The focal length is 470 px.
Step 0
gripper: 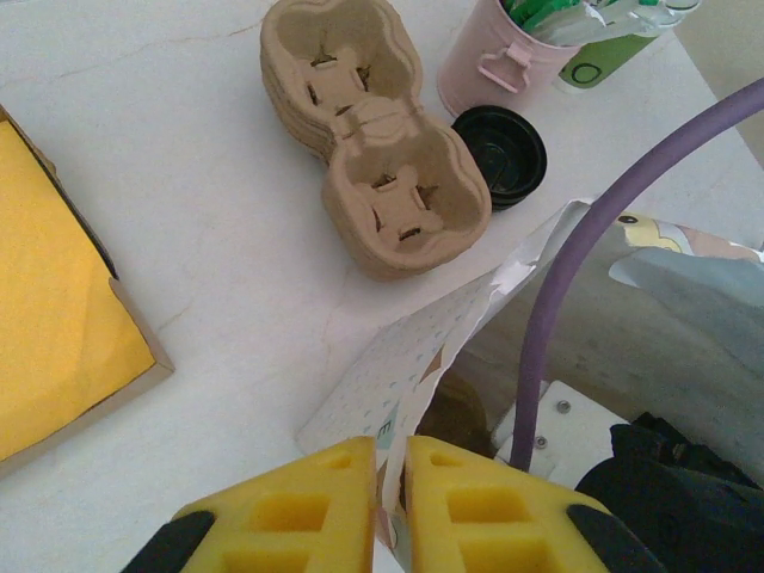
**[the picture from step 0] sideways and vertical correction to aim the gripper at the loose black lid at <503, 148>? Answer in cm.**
10.4 centimetres right, then 0.1 centimetres up

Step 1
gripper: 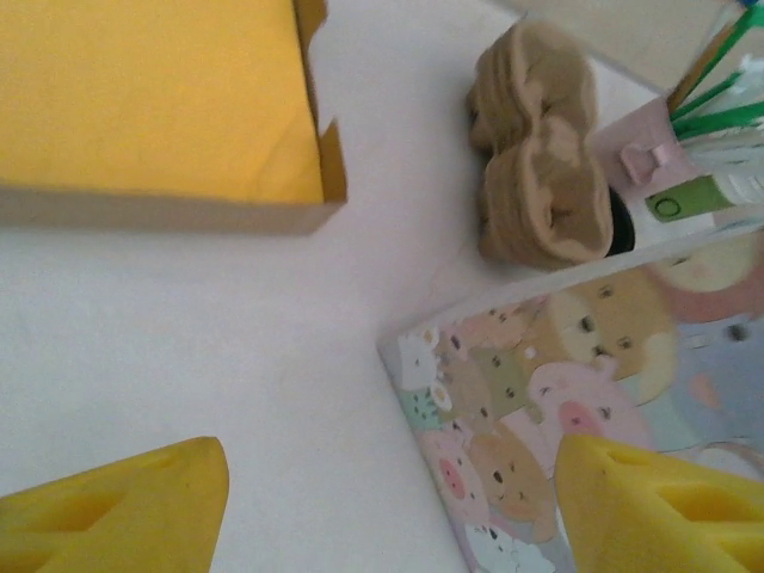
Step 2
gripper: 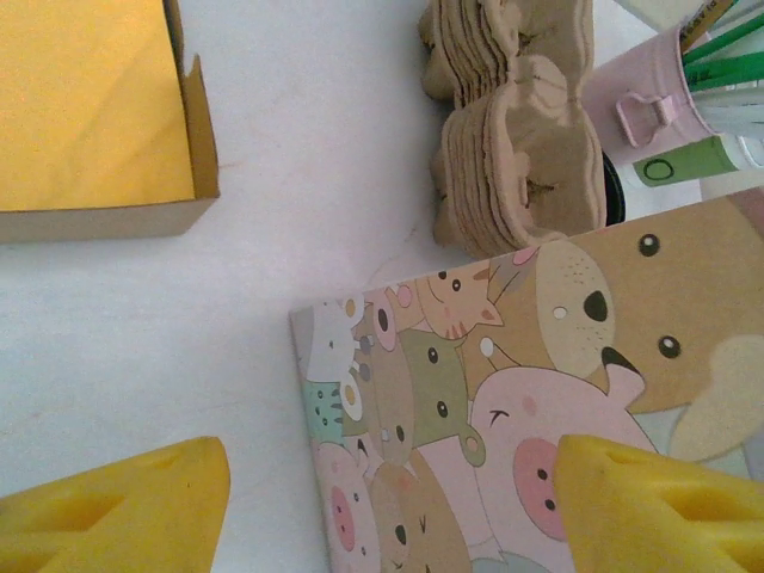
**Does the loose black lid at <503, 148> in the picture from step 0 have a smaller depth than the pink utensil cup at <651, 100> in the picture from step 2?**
no

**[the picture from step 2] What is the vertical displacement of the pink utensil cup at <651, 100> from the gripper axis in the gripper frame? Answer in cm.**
4.6 centimetres up

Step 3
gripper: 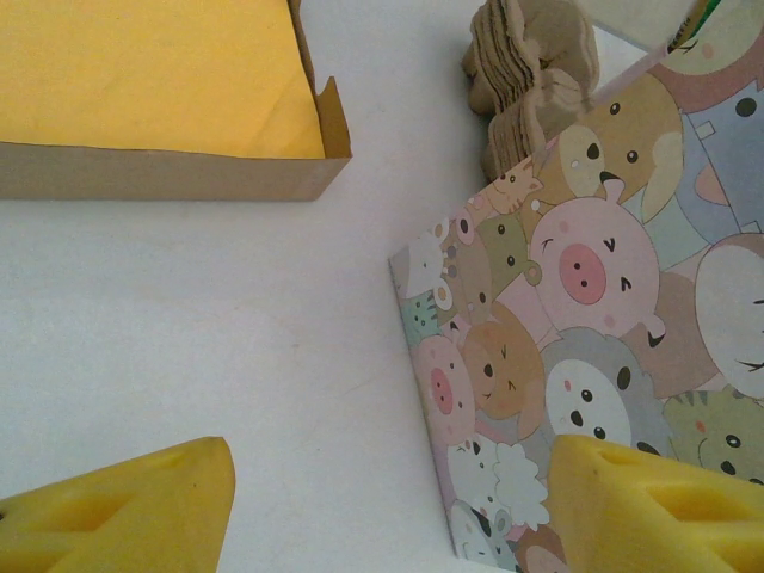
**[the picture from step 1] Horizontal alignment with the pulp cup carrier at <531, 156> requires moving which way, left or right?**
right

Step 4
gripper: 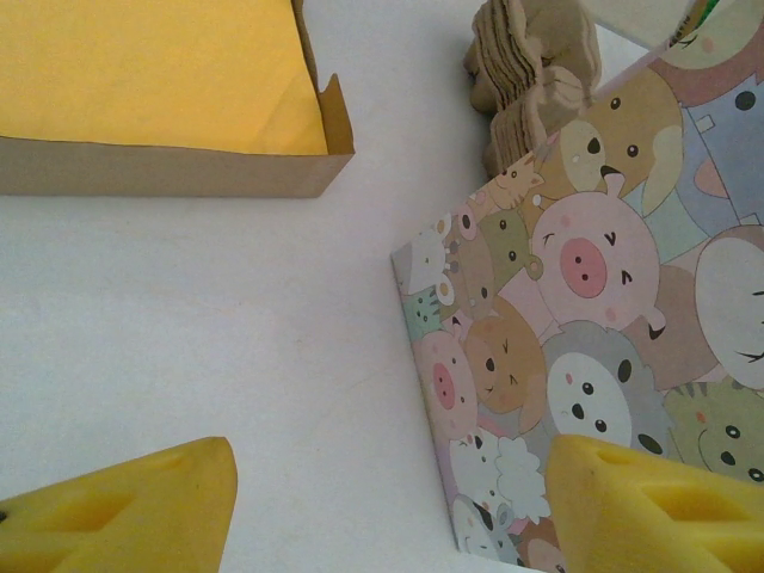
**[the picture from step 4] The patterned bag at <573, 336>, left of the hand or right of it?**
right

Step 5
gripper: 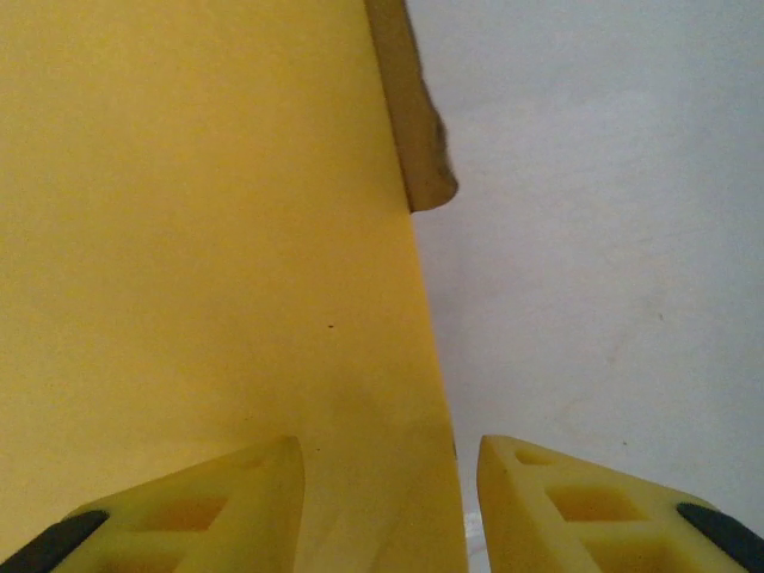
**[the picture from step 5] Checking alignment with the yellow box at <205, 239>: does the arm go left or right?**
left

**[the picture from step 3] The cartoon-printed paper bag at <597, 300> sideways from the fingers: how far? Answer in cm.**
8.9 centimetres right

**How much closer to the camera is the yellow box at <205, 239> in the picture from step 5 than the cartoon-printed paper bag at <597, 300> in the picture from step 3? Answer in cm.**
8.4 centimetres

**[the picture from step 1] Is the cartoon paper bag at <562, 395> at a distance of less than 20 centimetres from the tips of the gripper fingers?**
yes

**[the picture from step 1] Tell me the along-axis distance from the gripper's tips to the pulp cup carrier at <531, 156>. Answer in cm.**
about 33.2 centimetres

